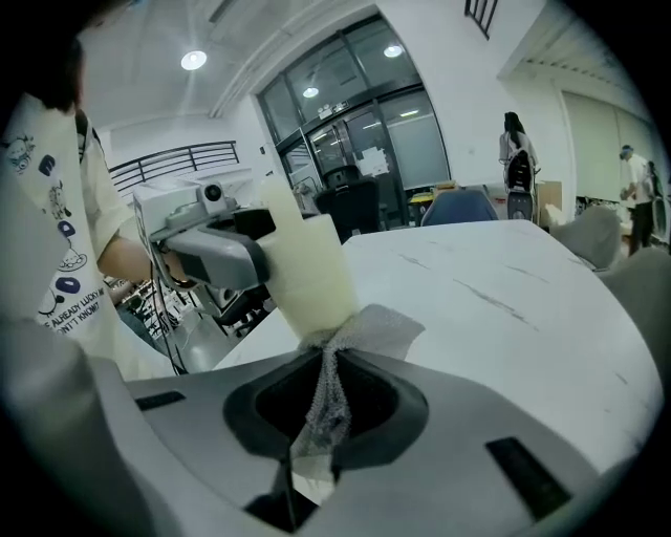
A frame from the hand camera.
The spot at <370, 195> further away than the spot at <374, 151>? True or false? false
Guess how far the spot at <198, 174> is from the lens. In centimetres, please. I'd estimate 250 centimetres.
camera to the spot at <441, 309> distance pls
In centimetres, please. The camera is 21 centimetres from the spot at <441, 309>.
